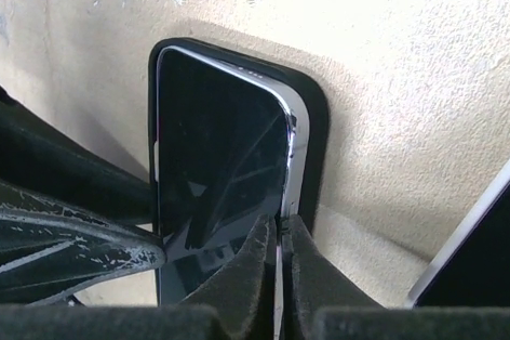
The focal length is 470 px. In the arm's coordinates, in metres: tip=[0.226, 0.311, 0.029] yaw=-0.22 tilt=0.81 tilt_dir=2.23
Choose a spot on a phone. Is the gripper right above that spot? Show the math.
Phone: pixel (236, 159)
Spot straight below the gripper: (313, 202)
Gap right in the image ≈ -0.022 m
Gap up in the image ≈ 0.016 m
Image right, in the arm's axes = (cos(yaw), sin(yaw)) = (cos(-0.22), sin(-0.22)) = (0.976, -0.218)
Image up, in the arm's axes = (-sin(yaw), cos(yaw)) = (0.218, 0.976)
Move = gap right × image right + gap up × image up = -0.022 × (0.976, -0.218) + 0.016 × (0.218, 0.976) = (-0.018, 0.020) m
Goal = tip + move = (0.226, 0.311) + (-0.018, 0.020) = (0.208, 0.331) m
Distance to move = √((-0.018)² + 0.020²) = 0.027 m
Lined up (within 0.02 m)? 0.027 ≥ 0.02, so no
